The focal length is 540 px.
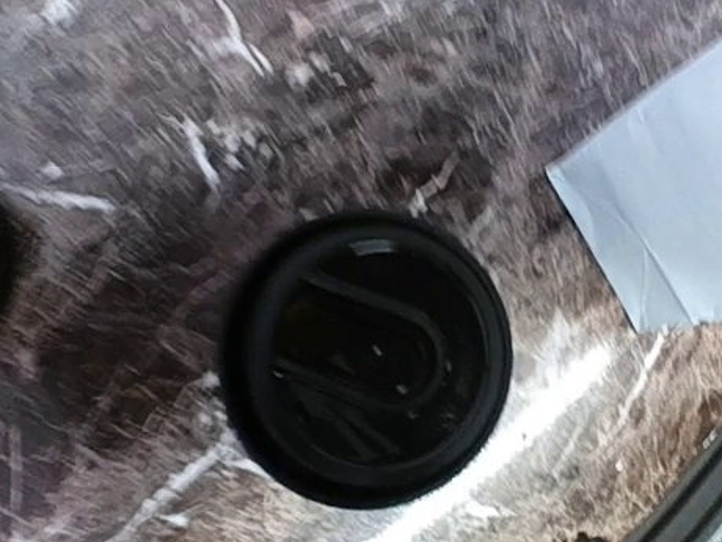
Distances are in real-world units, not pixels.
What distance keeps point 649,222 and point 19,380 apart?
1.051 ft

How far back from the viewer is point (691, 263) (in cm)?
22.3

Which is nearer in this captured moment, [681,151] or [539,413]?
[681,151]

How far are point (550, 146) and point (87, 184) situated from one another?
0.262 m

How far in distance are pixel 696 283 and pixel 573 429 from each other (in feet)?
0.344

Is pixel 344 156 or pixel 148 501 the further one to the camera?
pixel 344 156

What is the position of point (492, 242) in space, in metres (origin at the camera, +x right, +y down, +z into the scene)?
(0.071, -0.015, 0.286)

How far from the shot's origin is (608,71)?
12.94 inches

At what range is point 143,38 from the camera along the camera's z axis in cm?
27.3

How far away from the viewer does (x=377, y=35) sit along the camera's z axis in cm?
29.9

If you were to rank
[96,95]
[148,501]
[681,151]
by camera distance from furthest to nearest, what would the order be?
[96,95] > [148,501] > [681,151]

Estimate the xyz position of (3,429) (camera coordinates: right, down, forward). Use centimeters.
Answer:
(-17.9, 7.7, 22.1)

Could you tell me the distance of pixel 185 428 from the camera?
23.9cm

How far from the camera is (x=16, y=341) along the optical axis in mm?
231

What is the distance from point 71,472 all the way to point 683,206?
314 millimetres

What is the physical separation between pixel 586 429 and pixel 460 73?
0.219 metres

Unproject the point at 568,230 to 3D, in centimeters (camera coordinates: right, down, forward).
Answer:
(12.0, -2.4, 29.7)

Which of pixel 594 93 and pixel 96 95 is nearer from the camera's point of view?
pixel 96 95

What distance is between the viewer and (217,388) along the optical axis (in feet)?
0.806

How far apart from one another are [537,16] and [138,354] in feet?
1.055

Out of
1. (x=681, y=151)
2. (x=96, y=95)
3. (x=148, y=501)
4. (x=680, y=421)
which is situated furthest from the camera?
(x=680, y=421)

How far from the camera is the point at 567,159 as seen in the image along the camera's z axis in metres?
0.279

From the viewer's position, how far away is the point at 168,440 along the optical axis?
23.7 cm
